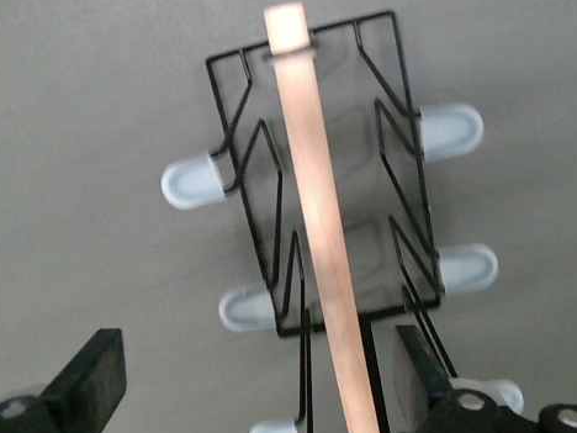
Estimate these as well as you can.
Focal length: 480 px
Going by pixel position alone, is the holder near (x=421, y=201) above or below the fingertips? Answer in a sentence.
In the image, the holder near (x=421, y=201) is above the fingertips.
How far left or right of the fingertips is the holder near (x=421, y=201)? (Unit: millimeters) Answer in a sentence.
Lining my fingers up with the holder near (x=421, y=201) takes a sideways move of 106 millimeters right.
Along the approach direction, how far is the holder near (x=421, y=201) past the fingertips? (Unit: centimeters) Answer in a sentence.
The forward distance from the fingertips along the tool axis to the holder near (x=421, y=201) is 19.3 centimeters.
